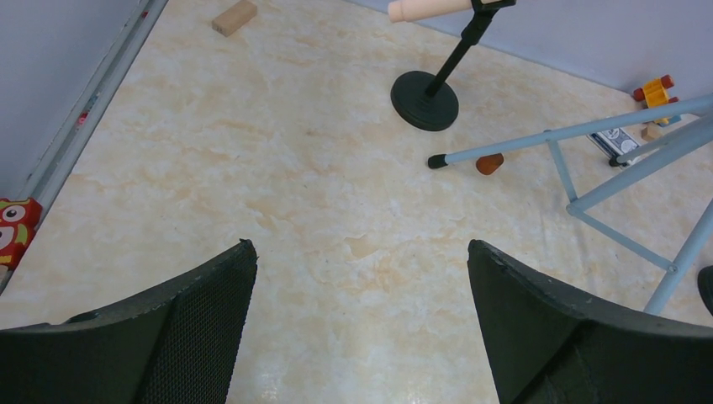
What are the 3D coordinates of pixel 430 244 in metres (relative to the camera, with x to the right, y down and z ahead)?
(0.088, 0.054, 0.466)

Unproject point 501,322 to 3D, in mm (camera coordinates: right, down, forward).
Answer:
(44, 38, 114)

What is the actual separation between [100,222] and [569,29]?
821 millimetres

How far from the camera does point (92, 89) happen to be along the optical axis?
45.0cm

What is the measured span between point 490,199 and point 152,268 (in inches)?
17.24

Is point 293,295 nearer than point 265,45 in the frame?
Yes

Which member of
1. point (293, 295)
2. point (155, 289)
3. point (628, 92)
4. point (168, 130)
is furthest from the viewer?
point (628, 92)

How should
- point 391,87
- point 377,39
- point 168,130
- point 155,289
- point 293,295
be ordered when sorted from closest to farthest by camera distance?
point 155,289
point 293,295
point 168,130
point 391,87
point 377,39

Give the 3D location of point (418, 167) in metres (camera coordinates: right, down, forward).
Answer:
(0.079, -0.050, 0.519)

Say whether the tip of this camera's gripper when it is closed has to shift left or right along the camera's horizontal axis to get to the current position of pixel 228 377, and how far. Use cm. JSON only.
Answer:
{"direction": "left", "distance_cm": 4.4}

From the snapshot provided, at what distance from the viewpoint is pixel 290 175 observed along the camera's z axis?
1.494ft

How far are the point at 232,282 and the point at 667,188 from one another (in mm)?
810

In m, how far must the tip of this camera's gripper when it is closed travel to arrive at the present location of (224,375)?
0.07

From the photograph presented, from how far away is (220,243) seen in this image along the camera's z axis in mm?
394

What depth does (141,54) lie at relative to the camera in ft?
1.56

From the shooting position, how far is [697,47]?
0.70 meters

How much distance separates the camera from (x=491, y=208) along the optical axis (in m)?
0.52

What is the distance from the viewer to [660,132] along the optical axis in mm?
734

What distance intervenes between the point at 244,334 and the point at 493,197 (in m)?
0.38

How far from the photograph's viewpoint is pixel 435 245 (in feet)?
1.53

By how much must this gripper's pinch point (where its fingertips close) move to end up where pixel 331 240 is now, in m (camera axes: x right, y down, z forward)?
(-0.037, 0.026, 0.282)

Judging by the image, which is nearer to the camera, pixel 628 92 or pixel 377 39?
pixel 377 39

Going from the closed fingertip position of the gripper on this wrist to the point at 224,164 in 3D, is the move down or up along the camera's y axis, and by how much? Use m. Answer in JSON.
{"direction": "up", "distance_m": 0.064}

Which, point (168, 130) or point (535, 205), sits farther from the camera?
point (535, 205)

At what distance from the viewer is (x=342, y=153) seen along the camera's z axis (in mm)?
492

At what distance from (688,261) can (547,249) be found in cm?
16.0

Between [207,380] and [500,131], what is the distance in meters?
0.59
